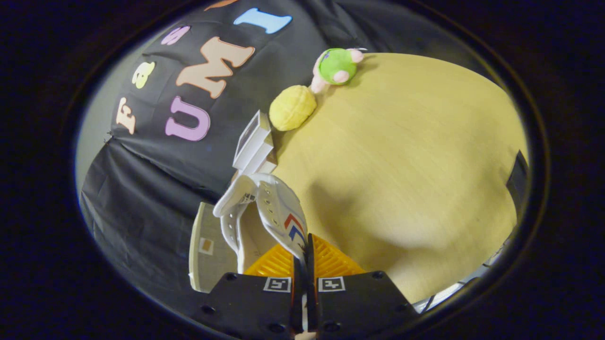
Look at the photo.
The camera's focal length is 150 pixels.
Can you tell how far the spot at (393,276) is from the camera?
around 12.5 cm
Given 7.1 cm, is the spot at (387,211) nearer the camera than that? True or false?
false
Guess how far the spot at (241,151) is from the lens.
around 44.7 cm
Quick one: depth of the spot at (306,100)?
around 39.7 cm
